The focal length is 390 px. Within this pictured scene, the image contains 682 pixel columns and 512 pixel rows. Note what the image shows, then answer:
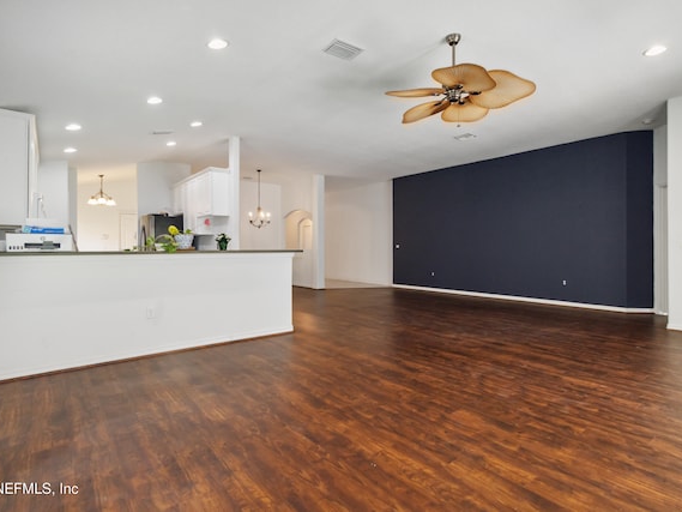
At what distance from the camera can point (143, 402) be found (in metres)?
2.73

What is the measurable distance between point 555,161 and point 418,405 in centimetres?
641

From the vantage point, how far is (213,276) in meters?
4.41

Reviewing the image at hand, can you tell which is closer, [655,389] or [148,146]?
[655,389]

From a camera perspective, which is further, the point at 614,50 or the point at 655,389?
the point at 614,50

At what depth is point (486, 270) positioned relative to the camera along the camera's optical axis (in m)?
8.49

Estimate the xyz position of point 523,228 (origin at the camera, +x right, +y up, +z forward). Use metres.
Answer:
(3.57, 0.54, 7.86)

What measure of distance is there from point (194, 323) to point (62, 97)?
2.79 meters

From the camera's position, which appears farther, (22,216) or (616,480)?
(22,216)

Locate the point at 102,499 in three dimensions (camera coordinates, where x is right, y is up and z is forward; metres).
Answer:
(-1.02, -1.04, 1.66)

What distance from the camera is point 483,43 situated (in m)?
3.42

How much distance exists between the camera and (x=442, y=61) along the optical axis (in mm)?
3770

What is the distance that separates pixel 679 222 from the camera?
5092mm

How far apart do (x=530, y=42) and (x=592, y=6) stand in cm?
54

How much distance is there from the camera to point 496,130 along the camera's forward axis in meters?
6.17

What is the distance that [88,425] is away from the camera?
237 cm

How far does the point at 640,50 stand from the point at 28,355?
6035 millimetres

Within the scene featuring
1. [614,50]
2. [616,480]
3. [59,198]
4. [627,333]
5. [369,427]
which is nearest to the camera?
[616,480]

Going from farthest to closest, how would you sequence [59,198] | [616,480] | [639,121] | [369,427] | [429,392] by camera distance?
[59,198] > [639,121] > [429,392] > [369,427] > [616,480]

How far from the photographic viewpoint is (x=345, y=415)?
2.52m

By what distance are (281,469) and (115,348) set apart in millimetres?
2612

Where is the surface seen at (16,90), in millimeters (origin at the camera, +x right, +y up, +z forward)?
(-3214, 1637, 3811)

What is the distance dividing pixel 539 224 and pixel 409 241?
3.29 metres
